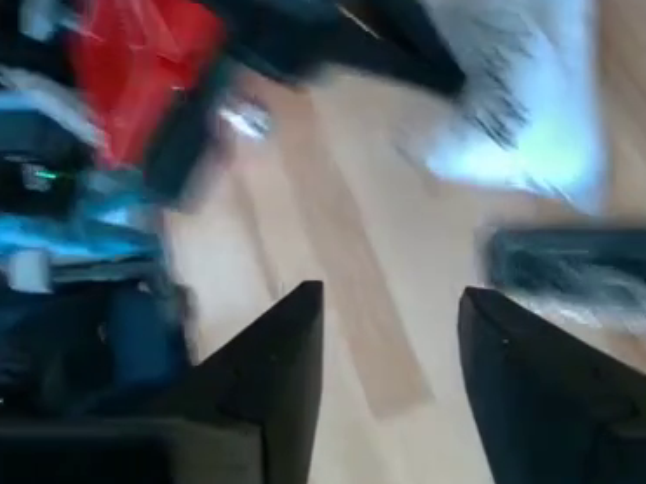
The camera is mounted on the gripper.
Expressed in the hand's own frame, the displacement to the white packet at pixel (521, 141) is 5.9 cm right, 0.4 cm up and 11.5 cm forward.
